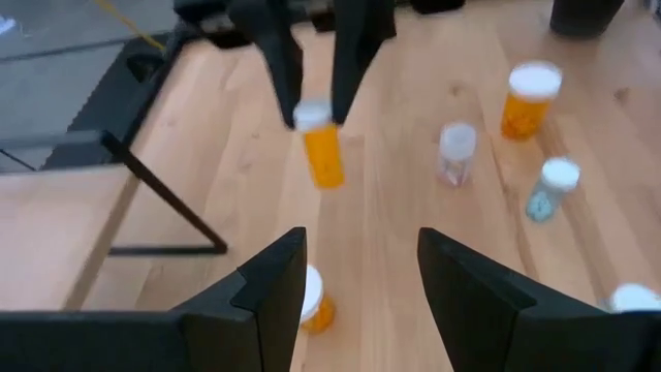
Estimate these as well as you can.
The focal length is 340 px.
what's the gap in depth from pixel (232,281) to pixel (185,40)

55.9 centimetres

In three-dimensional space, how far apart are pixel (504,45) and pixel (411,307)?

37.9 centimetres

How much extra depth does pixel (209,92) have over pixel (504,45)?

7.6 centimetres

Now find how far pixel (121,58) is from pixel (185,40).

233.7 centimetres

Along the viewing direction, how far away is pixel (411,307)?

28.7 centimetres

